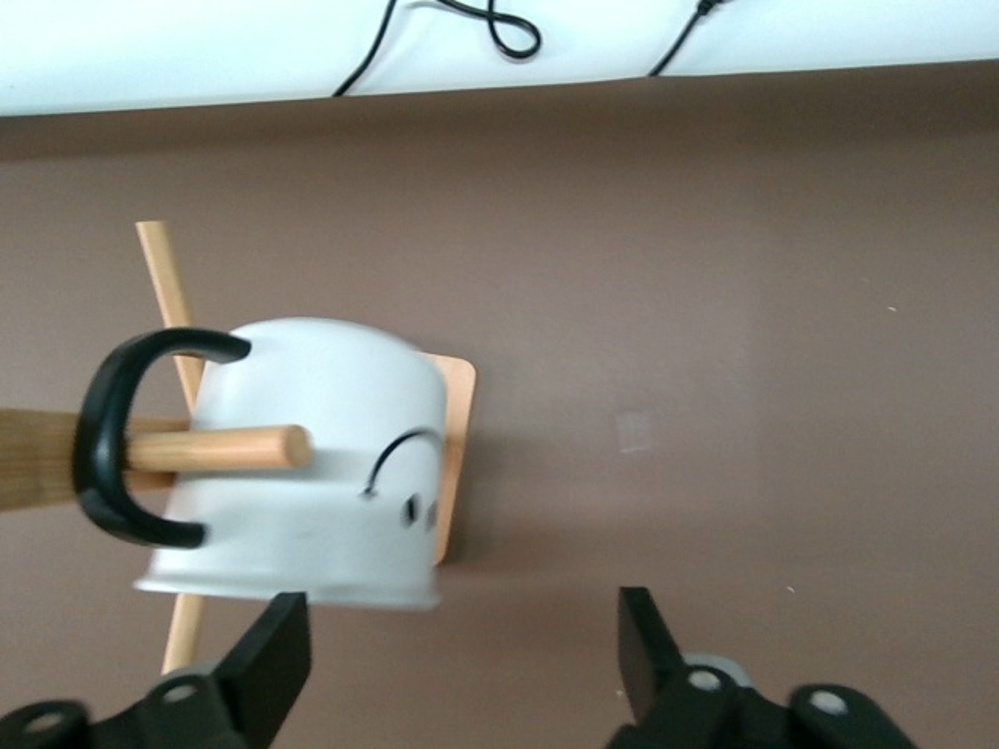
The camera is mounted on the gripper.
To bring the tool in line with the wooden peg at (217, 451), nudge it left.
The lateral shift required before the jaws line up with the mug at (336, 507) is 3.7cm to the left.
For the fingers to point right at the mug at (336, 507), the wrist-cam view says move up.
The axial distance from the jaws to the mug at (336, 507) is 0.8cm.
